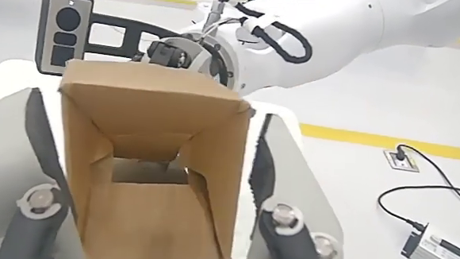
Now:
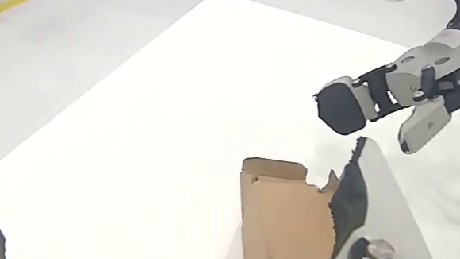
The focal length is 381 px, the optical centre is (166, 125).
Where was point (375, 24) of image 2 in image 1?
hidden
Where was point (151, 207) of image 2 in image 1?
out of view
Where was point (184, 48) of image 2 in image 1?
out of view
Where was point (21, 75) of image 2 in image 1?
out of view
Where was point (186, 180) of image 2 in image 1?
out of view
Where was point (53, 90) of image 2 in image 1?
out of view
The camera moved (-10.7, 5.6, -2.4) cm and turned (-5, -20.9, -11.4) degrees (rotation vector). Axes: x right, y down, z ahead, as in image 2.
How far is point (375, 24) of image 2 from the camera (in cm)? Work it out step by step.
Match in image 1: hidden, so can't triangulate
Depth by eye ≈ 206.5 cm
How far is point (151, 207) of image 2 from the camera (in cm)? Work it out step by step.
Match in image 1: out of view, so can't triangulate
Depth by eye ≈ 41.4 cm
